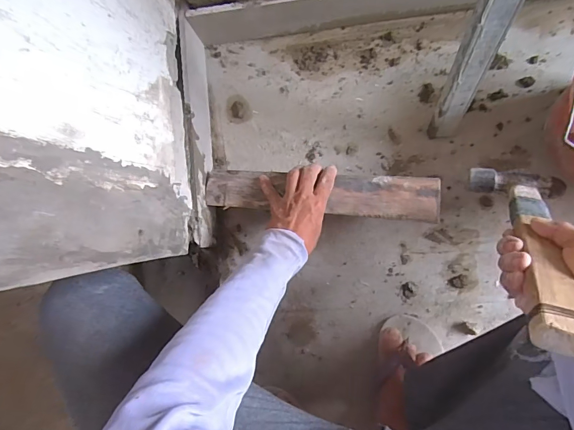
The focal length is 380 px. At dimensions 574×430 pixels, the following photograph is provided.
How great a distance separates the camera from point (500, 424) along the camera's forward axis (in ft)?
1.186

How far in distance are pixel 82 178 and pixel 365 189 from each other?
1.206 ft

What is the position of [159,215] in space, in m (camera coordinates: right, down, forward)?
(-0.146, 0.000, 0.432)

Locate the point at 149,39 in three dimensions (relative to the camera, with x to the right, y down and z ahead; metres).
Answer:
(-0.163, -0.207, 0.447)

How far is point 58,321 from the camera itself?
0.438 meters

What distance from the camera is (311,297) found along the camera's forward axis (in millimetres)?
632

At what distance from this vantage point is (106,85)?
0.346 metres

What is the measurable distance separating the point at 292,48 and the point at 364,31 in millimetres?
121

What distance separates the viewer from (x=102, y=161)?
33.0 cm

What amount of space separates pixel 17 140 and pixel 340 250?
0.480 m

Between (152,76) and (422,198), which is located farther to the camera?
(422,198)

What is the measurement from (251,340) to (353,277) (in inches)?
11.14

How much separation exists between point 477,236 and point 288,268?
0.323 meters

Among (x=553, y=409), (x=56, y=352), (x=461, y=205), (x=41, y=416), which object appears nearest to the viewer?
(x=553, y=409)

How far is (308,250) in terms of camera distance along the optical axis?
499mm

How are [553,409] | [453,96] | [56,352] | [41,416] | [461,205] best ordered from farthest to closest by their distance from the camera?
1. [41,416]
2. [461,205]
3. [453,96]
4. [56,352]
5. [553,409]

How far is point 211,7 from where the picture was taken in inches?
22.21

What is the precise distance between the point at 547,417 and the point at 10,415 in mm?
864

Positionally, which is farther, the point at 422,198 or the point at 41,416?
the point at 41,416

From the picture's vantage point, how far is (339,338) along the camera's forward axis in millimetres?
624

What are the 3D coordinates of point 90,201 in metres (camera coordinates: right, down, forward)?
(-0.161, -0.011, 0.308)

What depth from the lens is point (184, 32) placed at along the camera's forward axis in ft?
1.890

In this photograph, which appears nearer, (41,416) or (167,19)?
(167,19)
